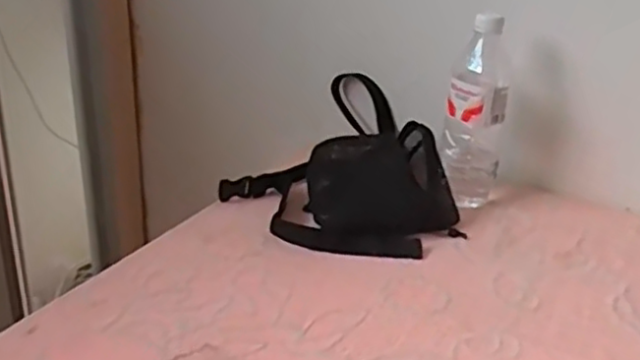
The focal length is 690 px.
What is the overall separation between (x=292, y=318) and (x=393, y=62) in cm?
65.6

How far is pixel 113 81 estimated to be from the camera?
1.165 m

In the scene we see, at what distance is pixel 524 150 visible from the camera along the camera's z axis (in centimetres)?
88.4

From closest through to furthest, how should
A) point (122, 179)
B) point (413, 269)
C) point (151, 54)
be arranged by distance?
point (413, 269) < point (151, 54) < point (122, 179)

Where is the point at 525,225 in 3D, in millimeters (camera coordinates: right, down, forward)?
(235, 52, 783)

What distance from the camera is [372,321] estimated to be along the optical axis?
60.9cm

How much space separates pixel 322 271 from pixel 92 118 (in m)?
0.756

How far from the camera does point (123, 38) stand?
1.105 meters

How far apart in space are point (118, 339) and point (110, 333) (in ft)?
0.038

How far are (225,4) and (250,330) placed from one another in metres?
0.708

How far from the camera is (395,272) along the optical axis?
0.681 m

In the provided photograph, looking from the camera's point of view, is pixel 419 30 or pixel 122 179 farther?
pixel 122 179

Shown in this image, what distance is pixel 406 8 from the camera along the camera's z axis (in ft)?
3.610

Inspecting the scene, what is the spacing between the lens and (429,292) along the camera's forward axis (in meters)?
0.655

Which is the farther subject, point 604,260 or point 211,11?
point 211,11

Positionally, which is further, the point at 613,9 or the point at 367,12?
the point at 367,12

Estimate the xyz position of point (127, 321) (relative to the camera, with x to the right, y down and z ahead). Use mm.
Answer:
(-165, 121, 590)

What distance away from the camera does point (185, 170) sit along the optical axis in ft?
4.096

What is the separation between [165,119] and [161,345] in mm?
695

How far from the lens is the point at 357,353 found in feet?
1.865

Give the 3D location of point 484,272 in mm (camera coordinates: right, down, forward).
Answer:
(165, 93, 690)

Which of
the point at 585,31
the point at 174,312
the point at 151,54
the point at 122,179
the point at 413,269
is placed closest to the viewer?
the point at 174,312

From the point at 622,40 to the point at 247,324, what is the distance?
0.743m
